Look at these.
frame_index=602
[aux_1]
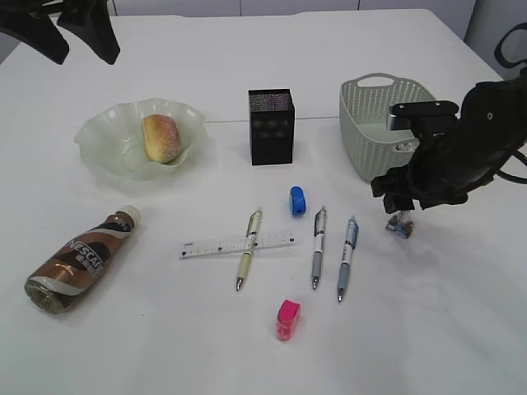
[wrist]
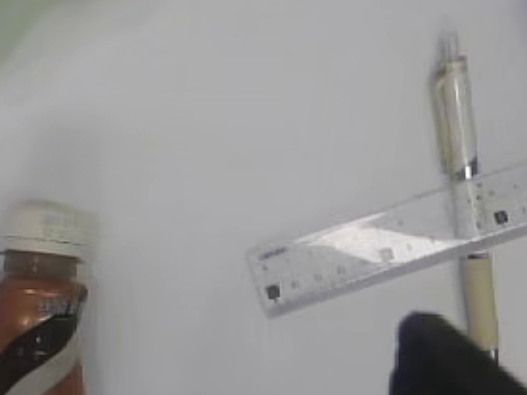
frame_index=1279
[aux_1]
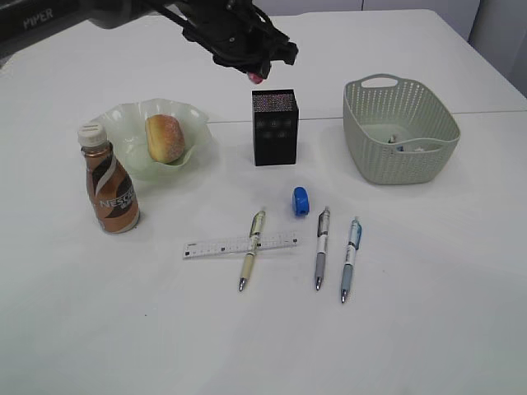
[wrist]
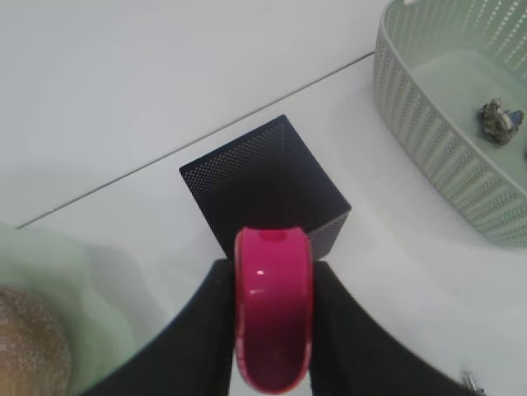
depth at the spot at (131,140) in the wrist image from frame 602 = 38.8 cm
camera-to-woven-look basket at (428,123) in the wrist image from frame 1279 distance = 27.5 cm
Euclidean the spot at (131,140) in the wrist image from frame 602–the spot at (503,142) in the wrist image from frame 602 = 16.1 cm
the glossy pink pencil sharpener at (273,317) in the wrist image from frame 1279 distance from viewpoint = 9.8 cm
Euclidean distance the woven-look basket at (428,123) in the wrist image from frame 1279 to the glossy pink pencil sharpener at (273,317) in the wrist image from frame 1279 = 22.0 cm
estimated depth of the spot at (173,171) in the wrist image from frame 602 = 39.2 cm
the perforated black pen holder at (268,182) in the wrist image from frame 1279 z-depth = 23.1 cm
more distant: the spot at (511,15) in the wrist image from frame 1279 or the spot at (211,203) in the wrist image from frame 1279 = the spot at (511,15) in the wrist image from frame 1279
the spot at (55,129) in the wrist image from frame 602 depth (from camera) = 38.1 cm
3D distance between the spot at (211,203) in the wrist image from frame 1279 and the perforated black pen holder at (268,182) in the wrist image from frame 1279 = 3.5 cm
